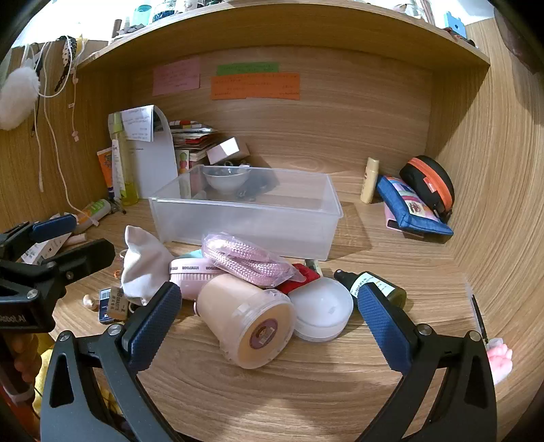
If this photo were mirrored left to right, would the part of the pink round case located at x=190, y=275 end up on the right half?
Yes.
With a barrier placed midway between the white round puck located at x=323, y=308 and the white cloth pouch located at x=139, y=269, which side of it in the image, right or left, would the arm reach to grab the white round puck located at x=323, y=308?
Right.
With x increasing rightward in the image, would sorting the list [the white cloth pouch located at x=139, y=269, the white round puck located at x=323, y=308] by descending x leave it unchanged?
No.
